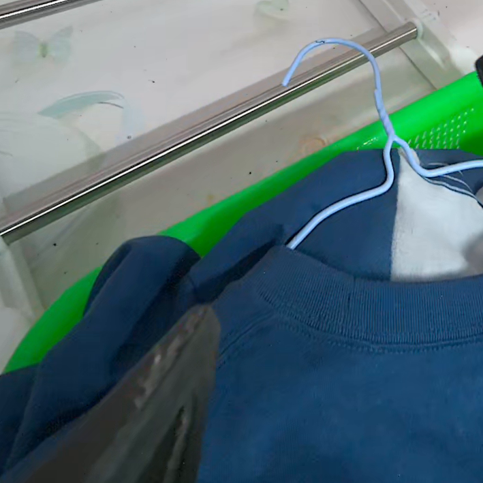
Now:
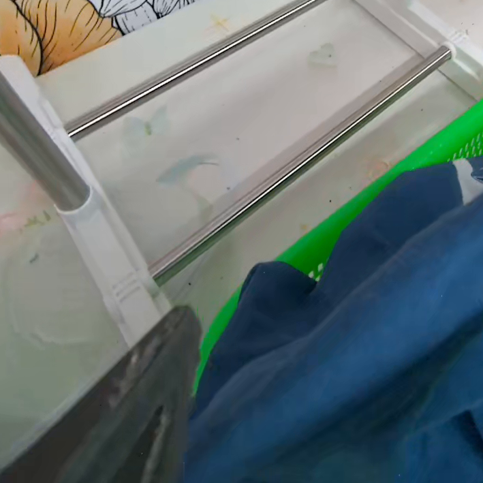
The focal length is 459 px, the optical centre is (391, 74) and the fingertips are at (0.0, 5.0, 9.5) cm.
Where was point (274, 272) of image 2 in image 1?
[158, 248]
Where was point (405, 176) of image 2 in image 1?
[339, 159]
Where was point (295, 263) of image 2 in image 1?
[187, 240]
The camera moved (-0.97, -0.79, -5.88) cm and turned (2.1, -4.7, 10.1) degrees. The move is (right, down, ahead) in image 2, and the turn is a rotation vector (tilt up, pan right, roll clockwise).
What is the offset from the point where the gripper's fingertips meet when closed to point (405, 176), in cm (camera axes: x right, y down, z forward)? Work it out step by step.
In image 1: (339, 159)
Lens distortion: small, but non-square pixels can throw off triangulation
Estimated depth ~ 29.0 cm
Right of the camera ~ 0.9 cm
Down from the camera ~ 6.0 cm
Offset = (right, down, depth) - fingertips = (0.9, 6.0, 29.0) - (0.0, 5.0, 9.5) = (0.9, 1.0, 19.5) cm
Between the fingers? no
